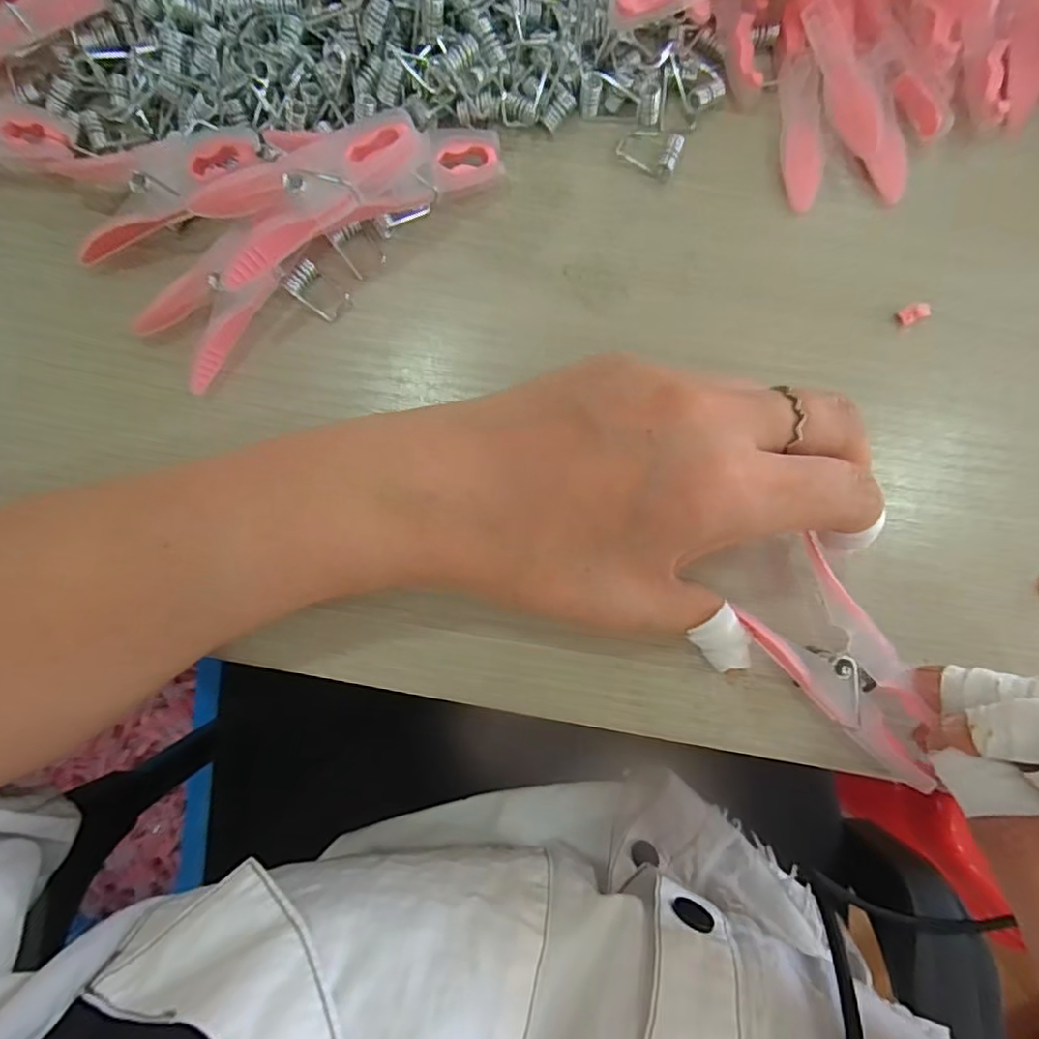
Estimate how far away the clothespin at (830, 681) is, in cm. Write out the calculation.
Opposite edges: (803, 535), (937, 789)
True size ≈ 9.0 cm
Apparent size = √((937 - 803)² + (789 - 535)²) = 287 px
Focal length ≈ 590 px
Distance = focal length × true size / apparent size = 590 × 9.0 / 287 = 18.5 cm
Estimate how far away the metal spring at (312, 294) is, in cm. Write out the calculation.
Opposite edges: (290, 268), (342, 314)
True size ≈ 2.6 cm
Apparent size = √((342 - 290)² + (314 - 268)²) = 69 px
Distance = focal length × true size / apparent size = 590 × 2.6 / 69 = 22.2 cm
